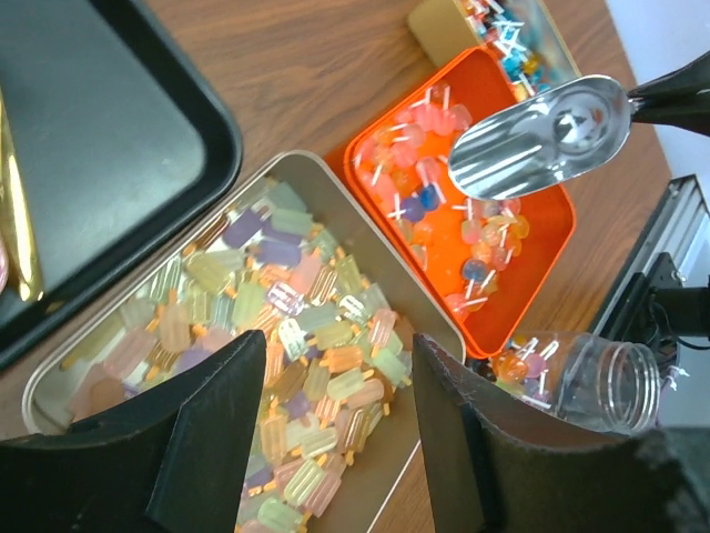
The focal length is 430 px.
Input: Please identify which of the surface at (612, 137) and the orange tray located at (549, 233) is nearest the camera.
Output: The surface at (612, 137)
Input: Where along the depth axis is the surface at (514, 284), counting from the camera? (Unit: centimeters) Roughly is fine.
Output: 38 centimeters
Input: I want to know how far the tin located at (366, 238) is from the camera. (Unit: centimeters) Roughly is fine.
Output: 28 centimeters
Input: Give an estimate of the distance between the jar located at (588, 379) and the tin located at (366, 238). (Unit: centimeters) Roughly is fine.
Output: 18 centimeters
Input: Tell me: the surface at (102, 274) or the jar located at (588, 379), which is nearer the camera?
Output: The surface at (102, 274)
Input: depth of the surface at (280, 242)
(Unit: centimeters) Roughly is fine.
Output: 28 centimeters
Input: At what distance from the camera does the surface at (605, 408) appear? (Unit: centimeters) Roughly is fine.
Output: 29 centimeters
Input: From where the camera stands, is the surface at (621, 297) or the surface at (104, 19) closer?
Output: The surface at (104, 19)
